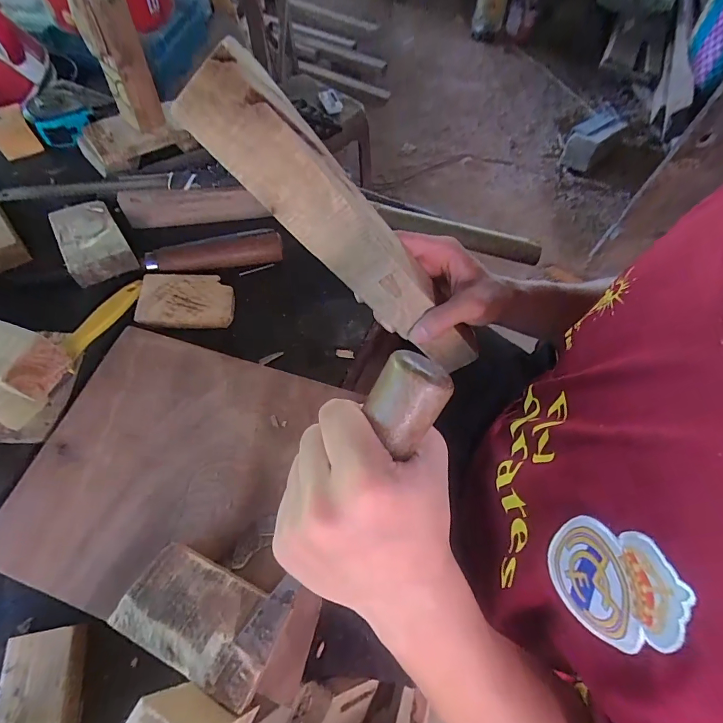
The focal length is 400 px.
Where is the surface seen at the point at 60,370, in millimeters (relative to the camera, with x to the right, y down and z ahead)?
(-268, 8, 356)

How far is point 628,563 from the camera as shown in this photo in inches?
6.93

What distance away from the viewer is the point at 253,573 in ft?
0.997

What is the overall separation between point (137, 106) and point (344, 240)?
0.372 m

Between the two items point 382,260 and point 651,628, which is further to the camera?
point 382,260

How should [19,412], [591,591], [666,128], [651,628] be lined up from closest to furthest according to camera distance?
1. [651,628]
2. [591,591]
3. [19,412]
4. [666,128]

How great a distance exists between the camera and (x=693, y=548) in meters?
0.154

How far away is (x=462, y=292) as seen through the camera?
1.101 feet

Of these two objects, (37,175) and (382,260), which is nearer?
(382,260)

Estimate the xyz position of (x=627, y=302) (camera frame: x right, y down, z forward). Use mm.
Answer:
(160, -36, 240)

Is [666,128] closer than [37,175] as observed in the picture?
No

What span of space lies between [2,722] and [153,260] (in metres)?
0.379

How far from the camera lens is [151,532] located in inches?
12.14

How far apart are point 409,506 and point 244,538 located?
197mm

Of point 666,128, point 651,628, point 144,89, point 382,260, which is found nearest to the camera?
point 651,628

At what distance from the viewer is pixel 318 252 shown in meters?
0.293

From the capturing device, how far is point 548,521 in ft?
0.807

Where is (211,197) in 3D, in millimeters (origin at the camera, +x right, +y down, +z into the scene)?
(-170, -185, 451)

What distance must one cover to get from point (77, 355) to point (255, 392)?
0.599 ft

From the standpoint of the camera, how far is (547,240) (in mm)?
1864

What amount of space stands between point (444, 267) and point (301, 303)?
16.8 cm

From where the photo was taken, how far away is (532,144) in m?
1.793

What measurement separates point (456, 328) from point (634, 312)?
133 millimetres
